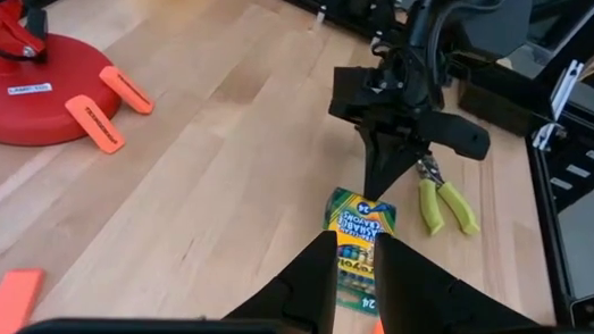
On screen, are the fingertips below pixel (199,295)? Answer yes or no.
No

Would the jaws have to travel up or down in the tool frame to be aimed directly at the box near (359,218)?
Down

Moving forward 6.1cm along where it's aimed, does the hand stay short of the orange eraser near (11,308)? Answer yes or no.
Yes

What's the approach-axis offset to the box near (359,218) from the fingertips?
24.9cm

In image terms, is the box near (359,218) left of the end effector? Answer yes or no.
No

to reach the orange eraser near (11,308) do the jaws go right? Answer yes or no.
No

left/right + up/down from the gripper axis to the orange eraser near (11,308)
22.6cm to the left / 11.4cm down

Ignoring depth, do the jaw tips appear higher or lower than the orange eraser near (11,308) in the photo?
Higher

